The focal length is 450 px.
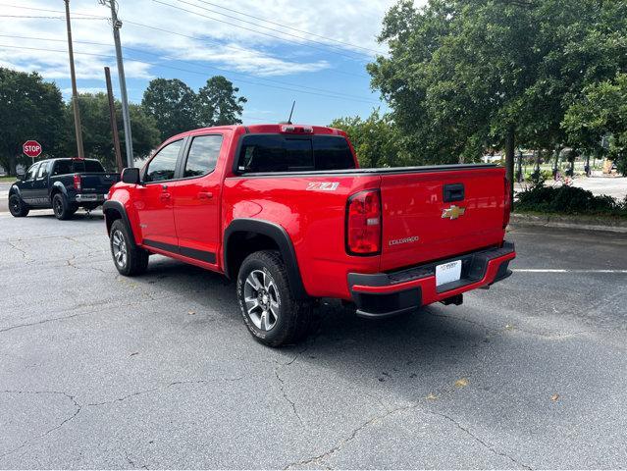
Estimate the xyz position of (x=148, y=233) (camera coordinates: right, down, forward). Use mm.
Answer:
(-2024, -30, 5578)

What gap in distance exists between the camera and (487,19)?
28.6 feet

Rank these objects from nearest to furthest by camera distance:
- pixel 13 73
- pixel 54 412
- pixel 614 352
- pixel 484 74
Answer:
pixel 54 412 → pixel 614 352 → pixel 484 74 → pixel 13 73

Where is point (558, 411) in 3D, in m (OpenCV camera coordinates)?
(1.52, 1.09, 2.82)

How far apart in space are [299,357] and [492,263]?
5.71 feet

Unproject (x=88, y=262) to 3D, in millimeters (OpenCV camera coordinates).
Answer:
(-3631, 436, 7340)

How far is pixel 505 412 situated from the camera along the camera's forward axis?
2818 mm

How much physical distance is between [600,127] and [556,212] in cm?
384

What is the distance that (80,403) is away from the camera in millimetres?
3002

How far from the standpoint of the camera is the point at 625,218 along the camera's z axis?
9.65 m

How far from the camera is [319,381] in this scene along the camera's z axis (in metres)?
3.27

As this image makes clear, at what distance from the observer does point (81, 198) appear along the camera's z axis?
42.1 ft

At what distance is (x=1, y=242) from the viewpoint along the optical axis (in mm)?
9398

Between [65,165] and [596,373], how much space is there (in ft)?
48.1

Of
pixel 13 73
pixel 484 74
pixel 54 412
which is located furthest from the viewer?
pixel 13 73

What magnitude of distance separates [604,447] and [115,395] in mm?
3000

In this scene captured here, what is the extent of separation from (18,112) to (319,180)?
57.1 m

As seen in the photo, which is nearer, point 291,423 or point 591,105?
point 291,423

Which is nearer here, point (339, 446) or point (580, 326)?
point (339, 446)

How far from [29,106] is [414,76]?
51.3m

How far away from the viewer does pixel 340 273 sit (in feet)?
10.4

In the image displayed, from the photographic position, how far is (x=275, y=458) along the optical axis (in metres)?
2.43

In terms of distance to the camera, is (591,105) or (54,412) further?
(591,105)
